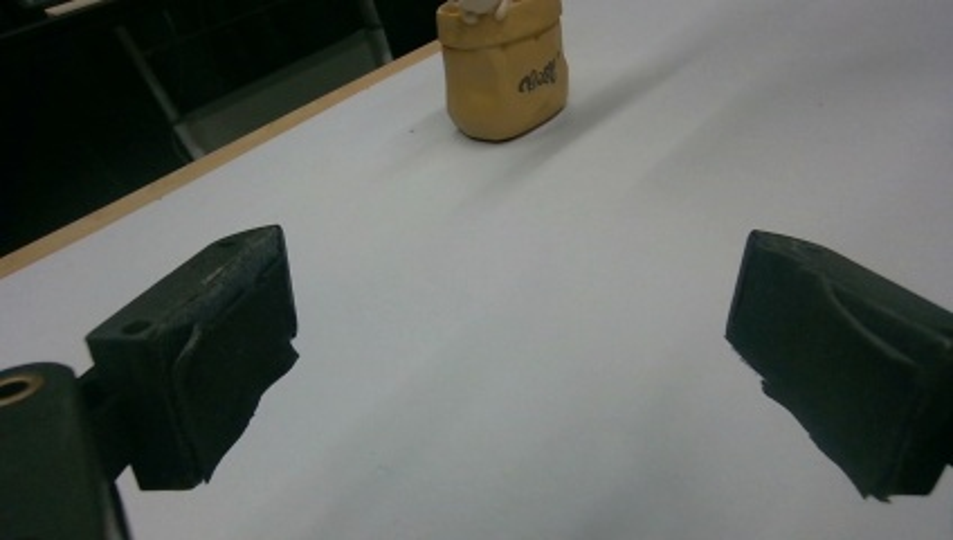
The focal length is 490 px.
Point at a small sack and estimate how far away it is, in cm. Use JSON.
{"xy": [504, 59], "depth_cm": 28.6}
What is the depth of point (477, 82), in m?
0.297
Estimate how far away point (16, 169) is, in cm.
126.0
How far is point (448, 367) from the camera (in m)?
0.189
